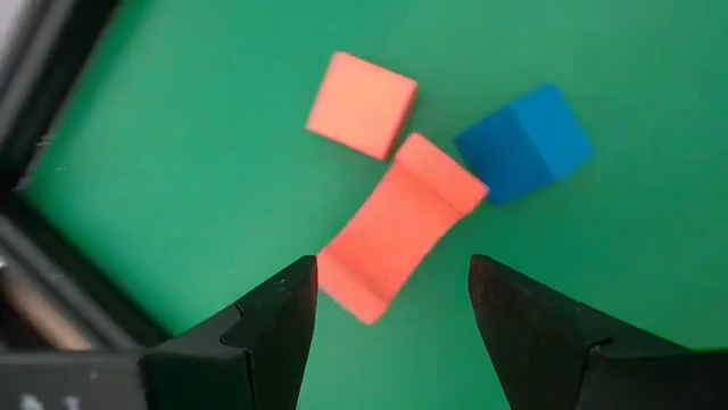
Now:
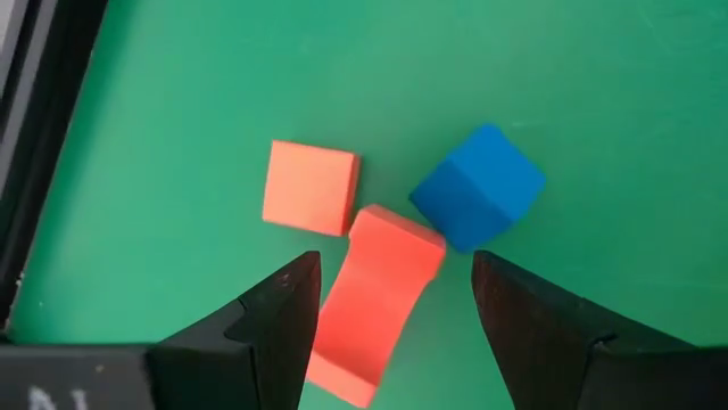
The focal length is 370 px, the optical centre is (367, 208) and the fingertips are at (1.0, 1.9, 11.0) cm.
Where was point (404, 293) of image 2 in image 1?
[430, 229]
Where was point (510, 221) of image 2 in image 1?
[553, 178]
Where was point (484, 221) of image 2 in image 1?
[526, 174]
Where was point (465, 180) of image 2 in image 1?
[517, 131]
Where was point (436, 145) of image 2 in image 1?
[494, 92]
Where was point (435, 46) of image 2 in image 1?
out of view
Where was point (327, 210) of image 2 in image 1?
[374, 132]
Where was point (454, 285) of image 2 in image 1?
[481, 230]
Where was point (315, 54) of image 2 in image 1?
out of view
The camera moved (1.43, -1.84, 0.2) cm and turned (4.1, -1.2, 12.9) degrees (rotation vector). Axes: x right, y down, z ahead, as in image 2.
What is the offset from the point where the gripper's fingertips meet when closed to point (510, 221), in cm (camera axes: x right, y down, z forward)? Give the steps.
Same point in image 1: (553, 178)
Lens distortion: small
Without the rotation = (553, 178) rotated by (-4.1, 1.2, -12.9) degrees = (553, 162)
Parallax in y = 162 - 221 = -59 px
Pixels from centre = 162 - 208 = -46 px
Depth = (focal length * move down - pixels from centre * move ahead) / parallax = (370 * (-1.84) - (-46) * 0.2) / (-59) = (-680.8 - (-9.2)) / (-59) = -671.6 / (-59) = 11.4 cm
Right of the camera = (x - centre x) * depth / focal length = (510 - 367) * 11.4 / 370 = 4.4 cm
Down from the camera = (y - centre y) * depth / focal length = (221 - 208) * 11.4 / 370 = 0.4 cm
From the fingertips = (right, down, depth) - fingertips = (4.4, 0.4, 11.4) - (1.0, 1.9, 11.0) = (3.4, -1.5, 0.4) cm
Between the fingers? maybe
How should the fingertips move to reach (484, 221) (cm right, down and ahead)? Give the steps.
Same point in image 1: (526, 174)
Lens distortion: small
Without the rotation = (526, 174) rotated by (-4.1, 1.2, -12.9) degrees = (525, 165)
Parallax in y = 165 - 221 = -56 px
Pixels from centre = 165 - 208 = -43 px
Depth = (focal length * move down - pixels from centre * move ahead) / parallax = (370 * (-1.84) - (-43) * 0.2) / (-56) = (-680.8 - (-8.6)) / (-56) = -672.2 / (-56) = 12.0 cm
Right of the camera = (x - centre x) * depth / focal length = (484 - 367) * 12.0 / 370 = 3.8 cm
Down from the camera = (y - centre y) * depth / focal length = (221 - 208) * 12.0 / 370 = 0.4 cm
From the fingertips = (right, down, depth) - fingertips = (3.8, 0.4, 12.0) - (1.0, 1.9, 11.0) = (2.8, -1.5, 1.0) cm
Between the fingers? maybe
